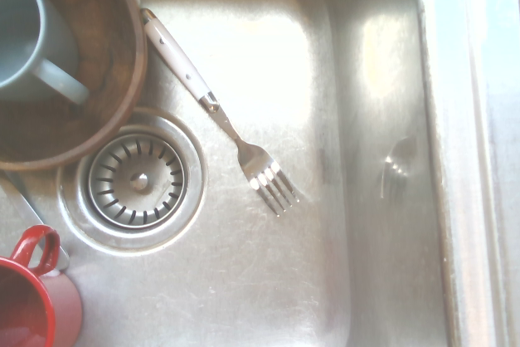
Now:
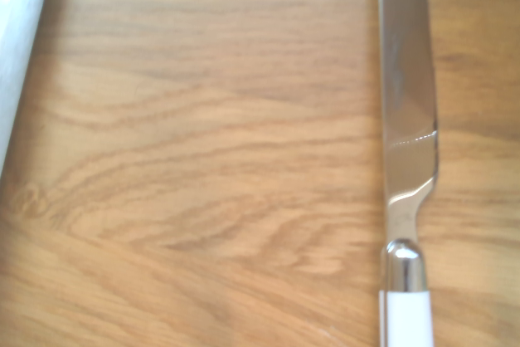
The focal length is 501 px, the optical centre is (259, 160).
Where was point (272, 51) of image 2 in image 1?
out of view
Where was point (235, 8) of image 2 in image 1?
out of view
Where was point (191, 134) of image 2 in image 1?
out of view
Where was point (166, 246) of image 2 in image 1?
out of view
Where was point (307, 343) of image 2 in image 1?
out of view
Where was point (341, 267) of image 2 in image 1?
out of view
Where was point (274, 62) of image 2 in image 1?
out of view
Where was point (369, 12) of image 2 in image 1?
out of view
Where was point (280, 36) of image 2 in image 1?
out of view
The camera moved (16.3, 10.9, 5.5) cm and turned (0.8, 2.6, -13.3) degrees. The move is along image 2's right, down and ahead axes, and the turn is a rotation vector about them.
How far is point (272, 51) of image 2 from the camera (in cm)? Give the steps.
Same point in image 1: out of view, so can't triangulate
Depth ≈ 15.4 cm
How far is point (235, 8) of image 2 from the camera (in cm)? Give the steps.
Same point in image 1: out of view, so can't triangulate
Depth ≈ 15.4 cm
